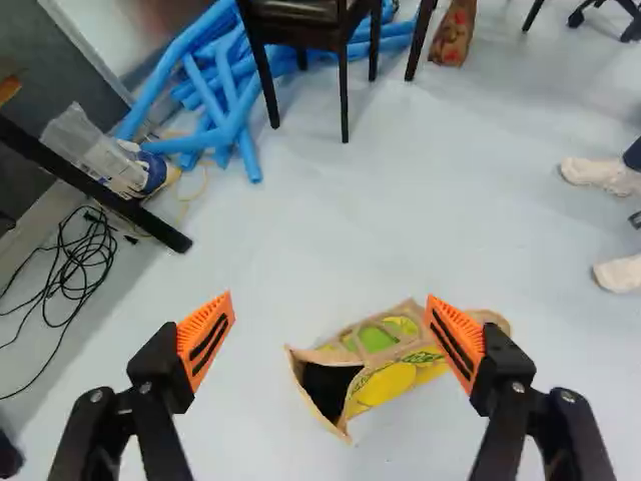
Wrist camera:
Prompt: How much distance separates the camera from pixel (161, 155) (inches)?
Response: 41.5 inches.

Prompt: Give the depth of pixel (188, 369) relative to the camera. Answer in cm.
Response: 12.1 centimeters.

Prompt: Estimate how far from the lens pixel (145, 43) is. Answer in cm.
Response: 101.5 centimeters.

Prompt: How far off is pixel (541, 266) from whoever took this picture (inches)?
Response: 32.6 inches.

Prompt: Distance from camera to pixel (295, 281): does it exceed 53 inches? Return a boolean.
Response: False

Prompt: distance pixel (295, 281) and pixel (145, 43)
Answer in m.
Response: 1.237 meters.

